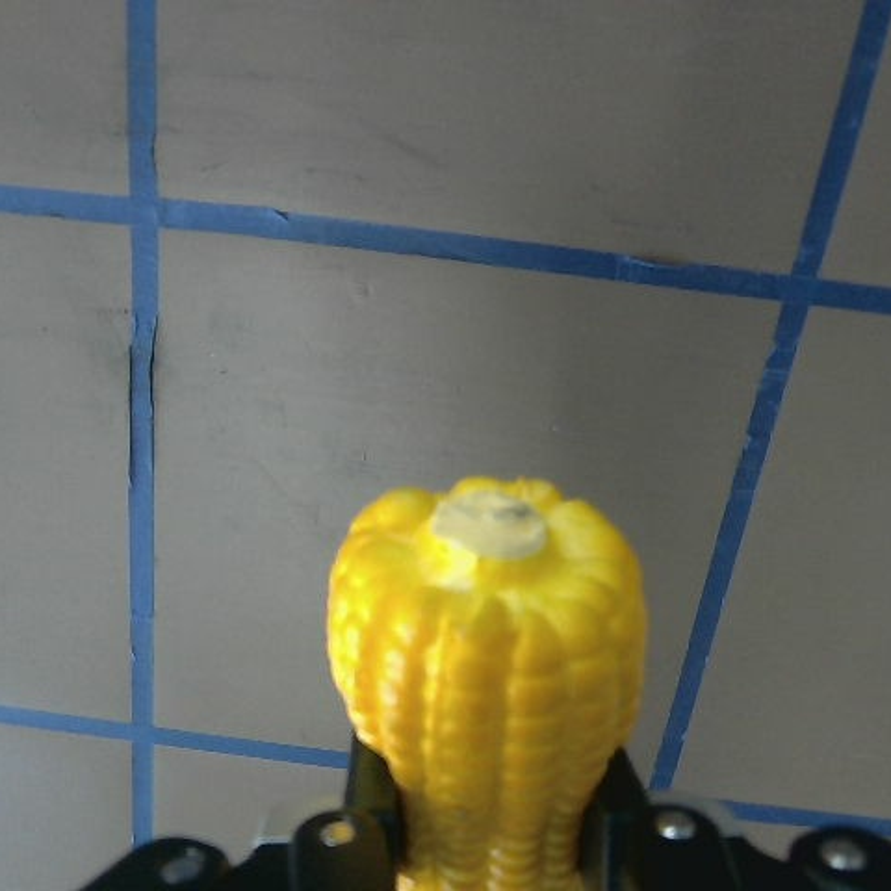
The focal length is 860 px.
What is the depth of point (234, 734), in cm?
39.6
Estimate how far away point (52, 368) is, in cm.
33.7
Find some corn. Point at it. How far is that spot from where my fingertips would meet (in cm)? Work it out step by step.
Where the fingertips would meet: at (477, 756), depth ≈ 16.0 cm
Corn: at (487, 611), depth ≈ 11.1 cm
Forward = object depth - fingertip depth = 11.1 - 16.0 = -4.9 cm
Right of the fingertips ≈ -0.2 cm
Down from the fingertips ≈ -3.7 cm
Distance = √(forward² + right² + down²) = √((-4.9)² + (-0.2)² + (-3.7)²) = 6.1 cm
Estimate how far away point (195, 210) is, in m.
0.312
